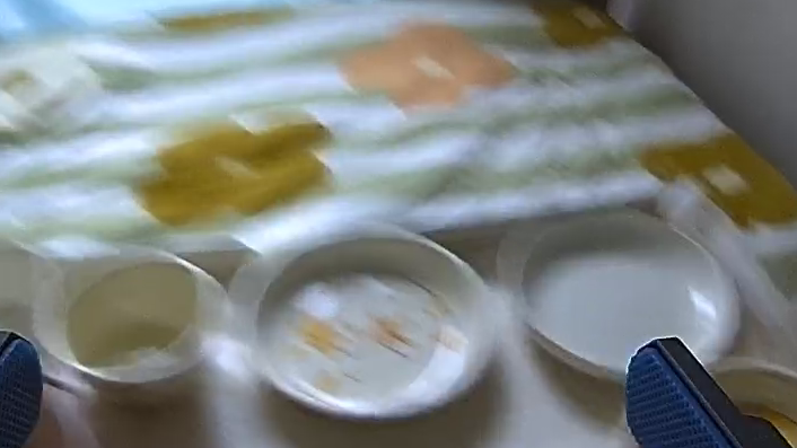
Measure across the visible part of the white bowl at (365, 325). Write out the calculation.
True size ≈ 17.0 cm
Opposite edges: (252, 356), (491, 296)
Apparent size = √((491 − 252)² + (356 − 296)²) = 246 px
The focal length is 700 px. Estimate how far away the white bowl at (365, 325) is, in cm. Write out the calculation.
Depth = focal length × true size / apparent size = 700 × 17.0 / 246 = 48.4 cm
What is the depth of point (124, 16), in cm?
156.1
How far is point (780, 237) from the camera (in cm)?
77.6
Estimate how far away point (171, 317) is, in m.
0.456
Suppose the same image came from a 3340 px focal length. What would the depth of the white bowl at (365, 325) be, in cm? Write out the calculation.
Depth = focal length × true size / apparent size = 3340 × 17.0 / 246 = 230.8 cm
